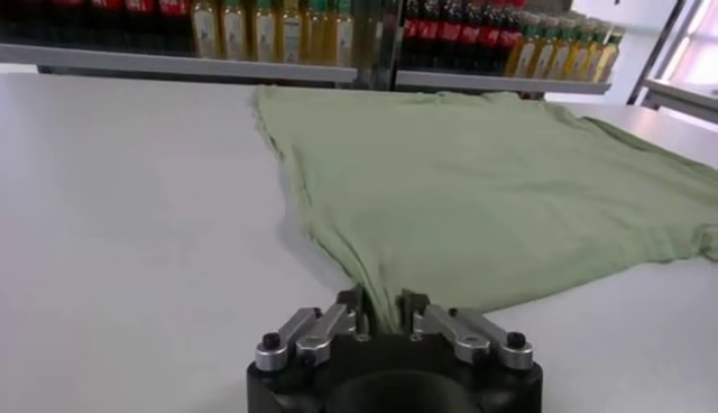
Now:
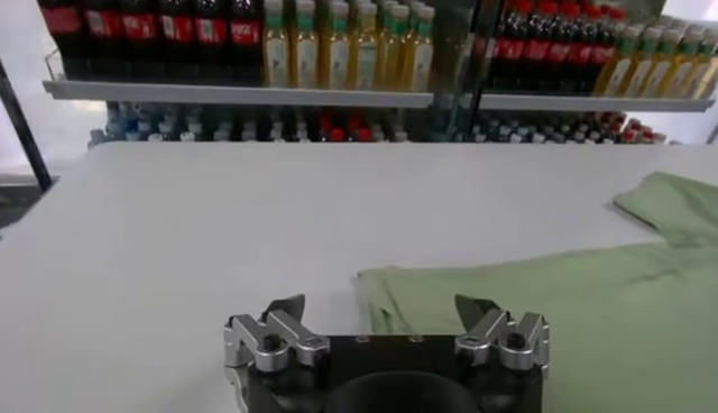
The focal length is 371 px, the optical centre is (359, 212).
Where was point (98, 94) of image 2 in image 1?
[25, 58]
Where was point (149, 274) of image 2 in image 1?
[34, 155]
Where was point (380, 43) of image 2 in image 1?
[305, 19]
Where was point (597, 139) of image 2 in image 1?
hidden
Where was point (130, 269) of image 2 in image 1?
[17, 152]
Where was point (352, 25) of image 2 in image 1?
[276, 2]
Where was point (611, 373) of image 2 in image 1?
[385, 212]
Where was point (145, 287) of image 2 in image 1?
[28, 162]
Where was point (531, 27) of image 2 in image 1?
[443, 10]
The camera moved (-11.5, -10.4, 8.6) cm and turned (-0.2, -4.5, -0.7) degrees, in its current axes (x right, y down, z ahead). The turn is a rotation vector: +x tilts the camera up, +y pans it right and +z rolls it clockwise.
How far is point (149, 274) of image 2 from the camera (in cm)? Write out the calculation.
Same point in image 1: (34, 155)
Lens distortion: small
With the camera's turn undone = (34, 155) rotated by (0.2, 4.5, 0.7) degrees = (83, 154)
Shift in y = 154 - 274 = -120 px
Pixels from centre = 154 - 212 = -58 px
Depth = (focal length * move down - pixels from centre * move ahead) / shift = (371 * (-10.4) - (-58) * 8.6) / (-120) = (-3858.4 - (-498.8)) / (-120) = -3359.6 / (-120) = 28.0 cm
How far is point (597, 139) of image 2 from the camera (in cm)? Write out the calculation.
Same point in image 1: hidden, so can't triangulate
Depth ≈ 125.9 cm
